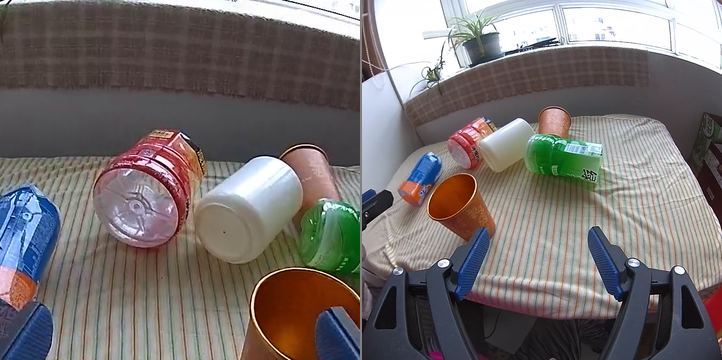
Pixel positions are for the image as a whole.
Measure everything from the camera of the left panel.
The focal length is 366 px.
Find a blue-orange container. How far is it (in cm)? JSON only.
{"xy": [4, 259], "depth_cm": 22.5}
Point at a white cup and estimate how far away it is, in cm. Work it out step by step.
Location: (250, 208)
Edges: (222, 182), (275, 235)
Size in pixels = sqrt((275 - 222)^2 + (235 - 182)^2) = 75 px
Physical size: about 6.4 cm
Distance from the camera = focal length * physical size / size in pixels = 366 * 6.4 / 75 = 31.2 cm
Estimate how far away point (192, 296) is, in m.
0.291
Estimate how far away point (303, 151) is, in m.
0.388
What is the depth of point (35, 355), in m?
0.092
